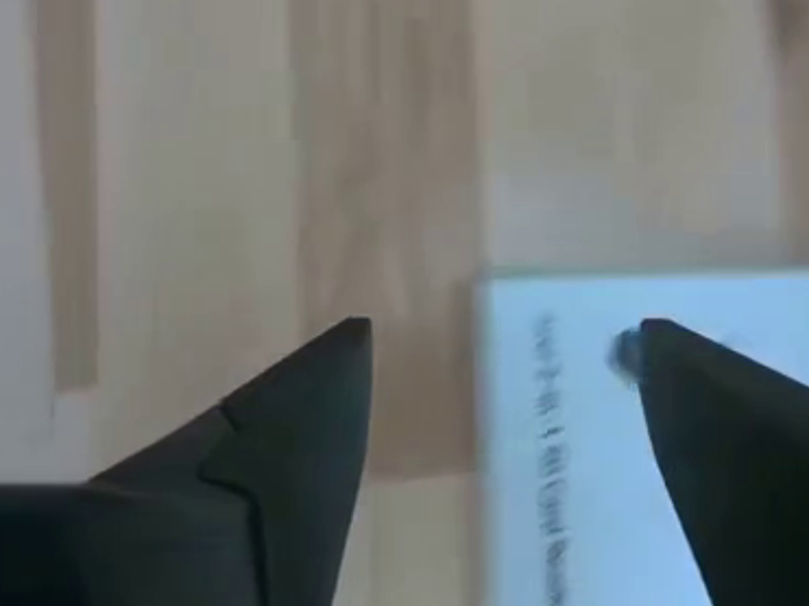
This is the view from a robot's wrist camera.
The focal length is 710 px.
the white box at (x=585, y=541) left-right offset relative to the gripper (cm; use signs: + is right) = +2.5
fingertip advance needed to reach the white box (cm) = 3.9
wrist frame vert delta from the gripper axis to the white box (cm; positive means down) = +8.0
